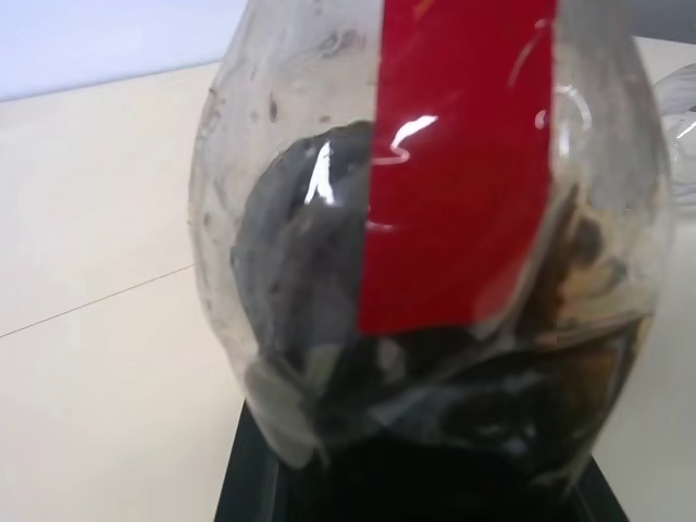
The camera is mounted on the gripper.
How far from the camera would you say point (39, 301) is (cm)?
Around 20.1 cm
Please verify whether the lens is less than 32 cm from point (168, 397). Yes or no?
Yes
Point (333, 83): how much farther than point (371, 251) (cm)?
Around 5.4 cm
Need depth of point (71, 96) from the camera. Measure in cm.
Around 44.9 cm
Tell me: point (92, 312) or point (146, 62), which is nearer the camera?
Point (92, 312)
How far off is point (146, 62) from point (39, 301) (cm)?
Around 40.4 cm
